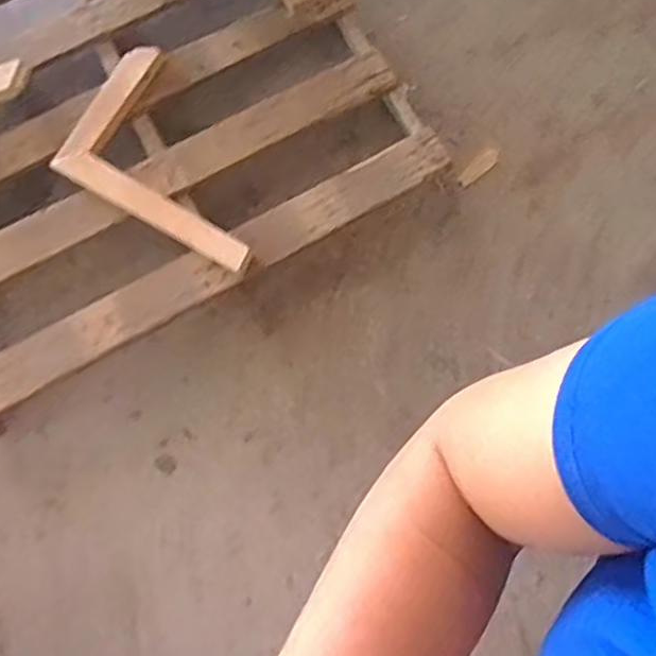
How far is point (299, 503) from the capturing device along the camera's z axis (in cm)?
127.8

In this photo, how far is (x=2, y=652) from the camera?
1.355 meters

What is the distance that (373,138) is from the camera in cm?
141.5

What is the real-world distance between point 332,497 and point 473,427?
3.316ft

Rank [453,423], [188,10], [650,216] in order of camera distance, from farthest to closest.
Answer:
[188,10], [650,216], [453,423]

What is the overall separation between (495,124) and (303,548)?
0.839 metres

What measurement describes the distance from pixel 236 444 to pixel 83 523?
0.283 m

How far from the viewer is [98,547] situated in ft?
4.418

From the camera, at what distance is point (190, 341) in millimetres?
1403

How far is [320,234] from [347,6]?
476 mm

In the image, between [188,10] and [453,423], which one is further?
[188,10]

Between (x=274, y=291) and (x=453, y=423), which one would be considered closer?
(x=453, y=423)

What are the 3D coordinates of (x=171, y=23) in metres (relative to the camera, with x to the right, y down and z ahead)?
(-0.314, -0.630, 1.451)

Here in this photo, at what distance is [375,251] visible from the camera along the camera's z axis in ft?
4.417

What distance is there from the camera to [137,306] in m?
1.309

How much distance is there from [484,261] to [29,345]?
32.38 inches

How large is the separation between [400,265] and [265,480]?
44.1 centimetres

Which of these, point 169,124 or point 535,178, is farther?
point 169,124

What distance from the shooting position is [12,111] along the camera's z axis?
1.481 m

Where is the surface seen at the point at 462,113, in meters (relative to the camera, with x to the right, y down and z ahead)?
(0.268, -0.431, 1.328)

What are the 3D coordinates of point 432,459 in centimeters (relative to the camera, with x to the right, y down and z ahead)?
(4.5, 5.2, 29.3)

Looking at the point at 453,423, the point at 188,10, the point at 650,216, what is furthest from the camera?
the point at 188,10

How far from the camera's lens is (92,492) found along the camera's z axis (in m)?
1.385
